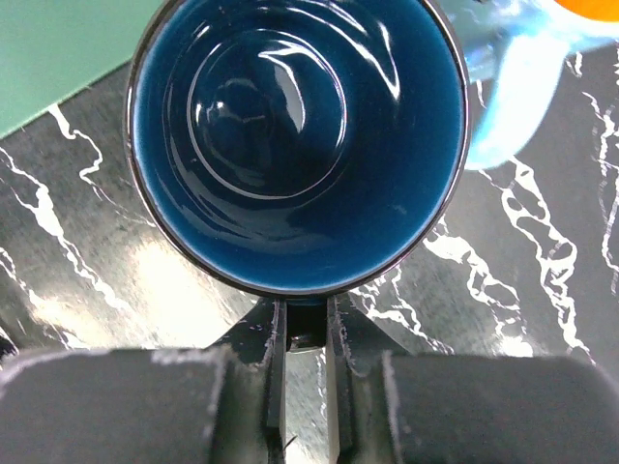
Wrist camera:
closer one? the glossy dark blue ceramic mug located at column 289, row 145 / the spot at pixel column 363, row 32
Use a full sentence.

Of the glossy dark blue ceramic mug located at column 289, row 145 and the spot at pixel column 363, row 32, the one in front from the camera's view is the spot at pixel column 363, row 32.

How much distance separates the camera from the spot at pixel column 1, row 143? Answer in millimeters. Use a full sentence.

The camera is separated from the spot at pixel column 1, row 143 by 202 millimeters.

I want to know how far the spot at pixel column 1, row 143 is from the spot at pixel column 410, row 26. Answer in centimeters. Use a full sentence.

The actual distance between the spot at pixel column 1, row 143 and the spot at pixel column 410, row 26 is close to 21.8 centimeters.

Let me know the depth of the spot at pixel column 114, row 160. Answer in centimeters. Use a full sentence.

The distance from the camera to the spot at pixel column 114, row 160 is 21.0 centimeters.

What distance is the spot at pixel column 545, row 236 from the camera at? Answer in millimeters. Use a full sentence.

Looking through the camera, the spot at pixel column 545, row 236 is about 244 millimeters away.

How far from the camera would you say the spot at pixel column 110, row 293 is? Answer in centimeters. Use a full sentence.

The spot at pixel column 110, row 293 appears at a camera distance of 22.7 centimeters.

